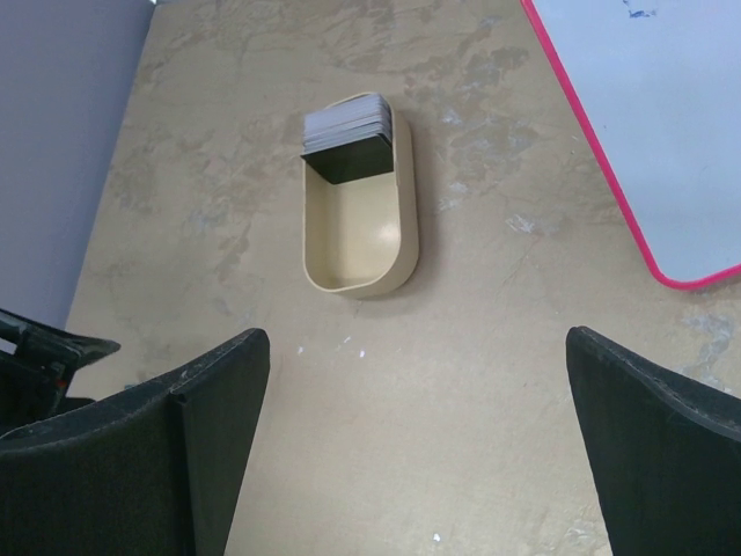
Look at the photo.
1. Is the pink-rimmed board near (738, 104) positioned on the left of my jaws? Yes or no?
No.
2. Which way does the tan tray near (359, 213) need to move relative to the camera to reach the pink-rimmed board near (738, 104), farther or closer?
Closer.
3. Judging by the photo, is the tan tray near (359, 213) more to the left or more to the right than the pink-rimmed board near (738, 104)?
Left.
4. Looking at the frame, which way is the pink-rimmed board near (738, 104) from the tan tray near (359, 213), up or down?
Up.
